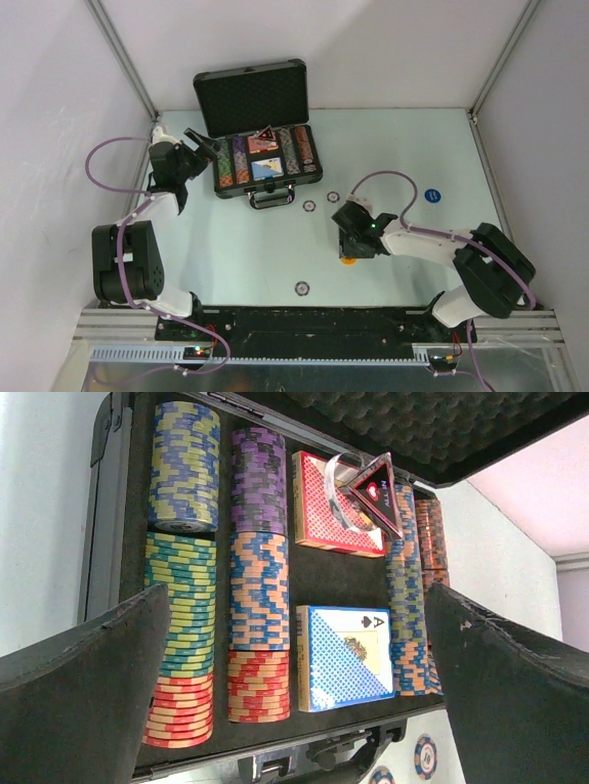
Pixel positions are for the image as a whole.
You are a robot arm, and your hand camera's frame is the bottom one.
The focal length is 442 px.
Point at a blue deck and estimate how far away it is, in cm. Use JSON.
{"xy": [345, 655], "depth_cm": 29.4}
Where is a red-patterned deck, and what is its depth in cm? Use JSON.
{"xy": [315, 511], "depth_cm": 30.3}
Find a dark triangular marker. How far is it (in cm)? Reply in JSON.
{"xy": [378, 492], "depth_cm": 33.4}
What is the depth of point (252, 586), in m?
0.249
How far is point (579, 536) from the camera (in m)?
0.797
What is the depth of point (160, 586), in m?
0.141
